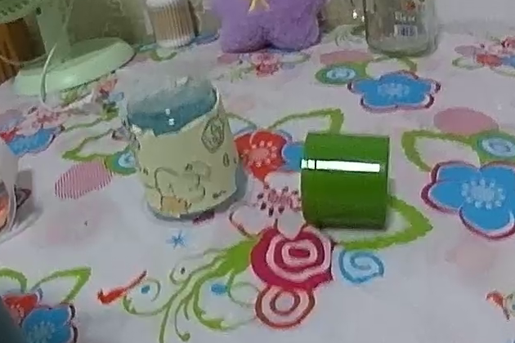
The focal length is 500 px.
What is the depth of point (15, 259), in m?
0.33
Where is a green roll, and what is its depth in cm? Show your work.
Location: (342, 171)
Edges: (344, 227), (345, 134)
Size in pixels = √((345 - 344)² + (227 - 134)²) = 93 px
True size ≈ 5.1 cm
Depth = focal length × true size / size in pixels = 500 × 5.1 / 93 = 27.4 cm
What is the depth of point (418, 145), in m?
0.33
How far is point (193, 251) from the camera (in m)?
0.29
